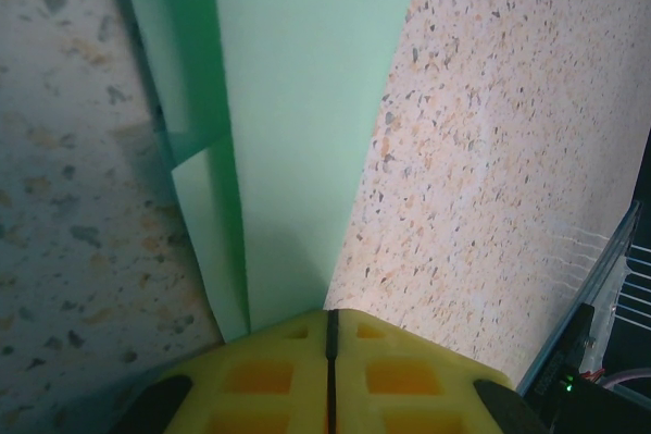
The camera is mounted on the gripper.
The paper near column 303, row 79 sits 5.6 centimetres from the gripper's fingertips.
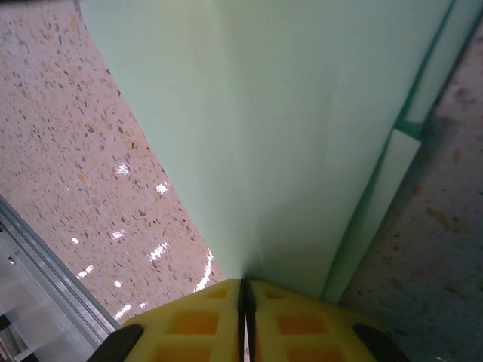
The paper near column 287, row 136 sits 5.4 centimetres from the gripper's fingertips.
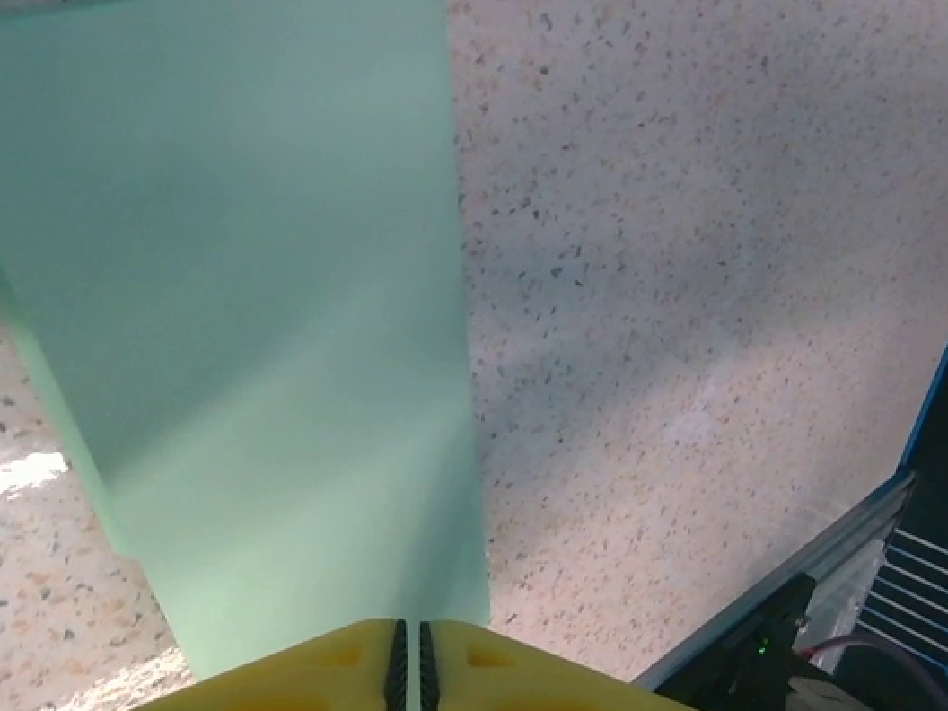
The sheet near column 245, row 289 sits 8.0 centimetres from the gripper's fingertips.
